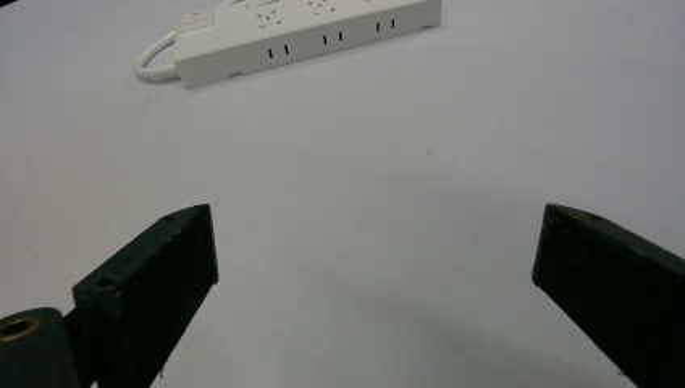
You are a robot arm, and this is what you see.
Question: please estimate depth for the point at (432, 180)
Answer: about 180 millimetres

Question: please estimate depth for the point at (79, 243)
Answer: about 181 millimetres

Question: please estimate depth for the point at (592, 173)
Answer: about 171 millimetres

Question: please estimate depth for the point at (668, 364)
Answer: about 62 millimetres

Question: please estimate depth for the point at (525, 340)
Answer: about 125 millimetres

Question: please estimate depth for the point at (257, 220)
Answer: about 176 millimetres

